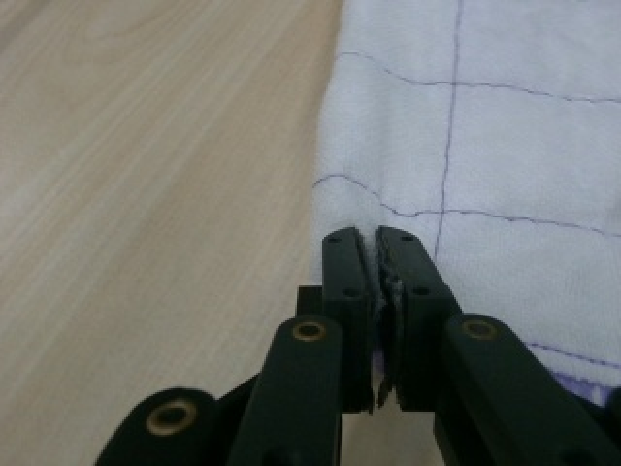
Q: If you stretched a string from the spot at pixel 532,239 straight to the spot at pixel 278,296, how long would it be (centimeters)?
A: roughly 6.9 centimeters
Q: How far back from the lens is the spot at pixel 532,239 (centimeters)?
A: roughly 10.4 centimeters
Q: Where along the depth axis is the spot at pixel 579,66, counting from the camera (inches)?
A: roughly 5.4 inches
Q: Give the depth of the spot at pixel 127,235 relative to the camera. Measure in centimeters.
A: roughly 13.2 centimeters
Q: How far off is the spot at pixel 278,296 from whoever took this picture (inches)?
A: roughly 4.7 inches
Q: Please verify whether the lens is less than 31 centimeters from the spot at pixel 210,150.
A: yes
